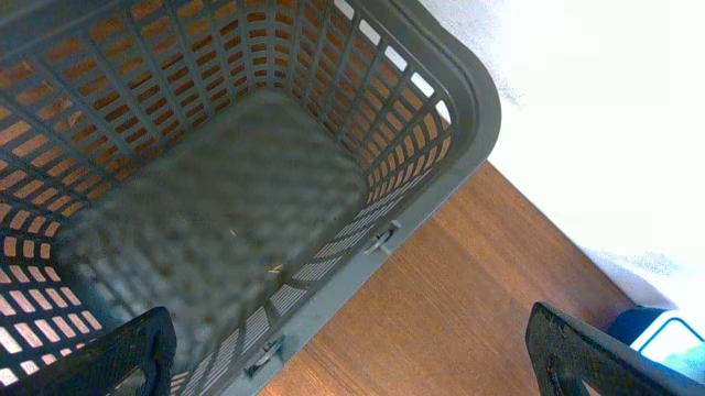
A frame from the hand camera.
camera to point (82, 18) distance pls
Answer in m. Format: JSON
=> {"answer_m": 0.26}
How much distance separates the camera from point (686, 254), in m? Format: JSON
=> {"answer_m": 0.47}
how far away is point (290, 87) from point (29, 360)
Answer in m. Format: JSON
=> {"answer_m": 0.40}
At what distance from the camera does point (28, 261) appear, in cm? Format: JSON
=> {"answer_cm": 36}
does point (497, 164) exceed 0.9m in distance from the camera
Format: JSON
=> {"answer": false}
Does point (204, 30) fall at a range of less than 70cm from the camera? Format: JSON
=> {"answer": true}
